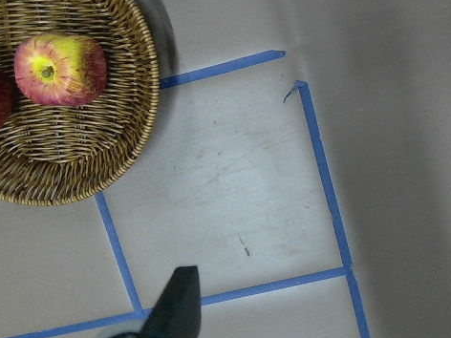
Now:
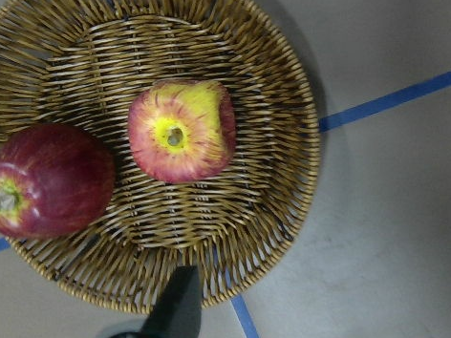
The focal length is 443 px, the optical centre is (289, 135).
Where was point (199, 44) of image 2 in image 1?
[85, 9]
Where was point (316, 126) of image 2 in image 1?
[157, 77]
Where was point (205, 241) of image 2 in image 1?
[80, 159]
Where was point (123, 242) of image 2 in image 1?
[18, 155]
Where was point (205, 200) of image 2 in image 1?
[82, 128]
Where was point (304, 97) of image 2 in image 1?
[150, 55]
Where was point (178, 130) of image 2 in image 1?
[50, 67]
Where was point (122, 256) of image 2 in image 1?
[15, 164]
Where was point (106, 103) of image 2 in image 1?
[12, 46]
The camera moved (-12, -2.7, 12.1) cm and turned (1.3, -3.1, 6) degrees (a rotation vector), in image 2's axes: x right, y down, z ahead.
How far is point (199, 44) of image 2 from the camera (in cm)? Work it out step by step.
In image 1: (85, 9)
Lens distortion: small
With the camera's turn undone = (85, 9) rotated by (-1.3, 3.1, -6) degrees = (103, 43)
Parallax in x = 103 - 199 = -96 px
Pixels from centre = 103 - 289 = -186 px
Depth = (focal length * move right - pixels from centre * move ahead) / parallax = (443 * (-12) - (-186) * 12.1) / (-96) = (-5316 - (-2250.6)) / (-96) = -3065.4 / (-96) = 31.9 cm
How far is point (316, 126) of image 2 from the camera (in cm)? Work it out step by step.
In image 1: (157, 77)
Lens distortion: small
With the camera's turn undone = (157, 77) rotated by (-1.3, 3.1, -6) degrees = (178, 101)
Parallax in x = 178 - 316 = -138 px
Pixels from centre = 178 - 289 = -111 px
Depth = (focal length * move right - pixels from centre * move ahead) / parallax = (443 * (-12) - (-111) * 12.1) / (-138) = (-5316 - (-1343.1)) / (-138) = -3972.9 / (-138) = 28.8 cm
